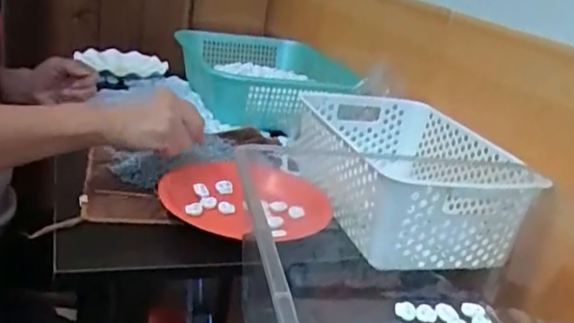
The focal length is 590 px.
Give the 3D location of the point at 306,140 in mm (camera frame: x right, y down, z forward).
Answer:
(29, -31, 868)

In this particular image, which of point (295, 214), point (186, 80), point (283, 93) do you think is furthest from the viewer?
point (186, 80)

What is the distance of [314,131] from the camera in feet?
2.820

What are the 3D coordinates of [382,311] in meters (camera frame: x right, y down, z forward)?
(0.089, 0.139, 0.553)

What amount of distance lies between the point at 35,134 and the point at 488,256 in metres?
0.496

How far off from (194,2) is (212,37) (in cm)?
31.9

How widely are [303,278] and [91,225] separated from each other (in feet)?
0.751

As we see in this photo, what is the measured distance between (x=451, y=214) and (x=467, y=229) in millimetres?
30

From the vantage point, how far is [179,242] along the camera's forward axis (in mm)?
625

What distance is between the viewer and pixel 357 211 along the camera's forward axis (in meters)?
0.653

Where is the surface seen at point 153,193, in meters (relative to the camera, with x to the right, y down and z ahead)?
(-0.154, 0.037, 0.686)

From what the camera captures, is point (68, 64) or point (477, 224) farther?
point (68, 64)

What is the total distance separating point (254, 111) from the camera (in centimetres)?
101.3

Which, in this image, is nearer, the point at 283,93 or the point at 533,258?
the point at 533,258

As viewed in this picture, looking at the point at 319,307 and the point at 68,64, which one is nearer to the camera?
the point at 319,307

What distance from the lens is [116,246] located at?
0.642 metres

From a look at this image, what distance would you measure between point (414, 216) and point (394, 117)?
32.2 cm

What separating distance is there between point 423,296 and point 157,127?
1.112ft

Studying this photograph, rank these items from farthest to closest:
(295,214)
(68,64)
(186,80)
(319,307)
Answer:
(186,80), (68,64), (295,214), (319,307)

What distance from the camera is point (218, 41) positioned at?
4.284 ft

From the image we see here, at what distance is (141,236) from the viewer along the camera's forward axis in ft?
2.105

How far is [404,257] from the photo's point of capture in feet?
2.090

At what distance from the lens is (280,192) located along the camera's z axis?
29.45 inches
